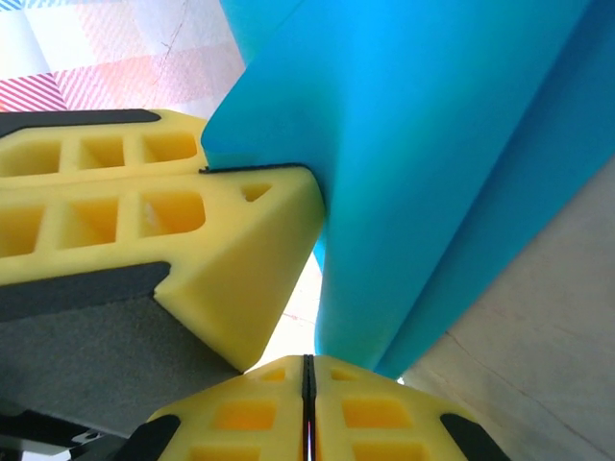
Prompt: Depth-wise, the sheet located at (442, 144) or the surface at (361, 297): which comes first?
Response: The sheet located at (442, 144).

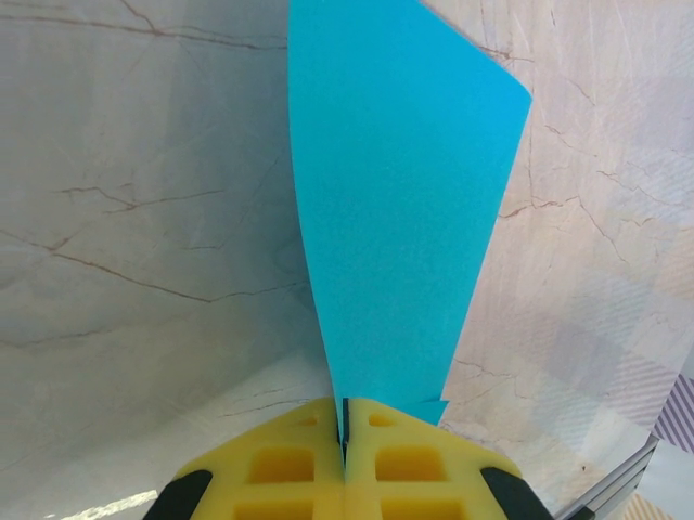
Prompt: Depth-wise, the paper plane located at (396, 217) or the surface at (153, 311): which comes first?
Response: The surface at (153, 311).

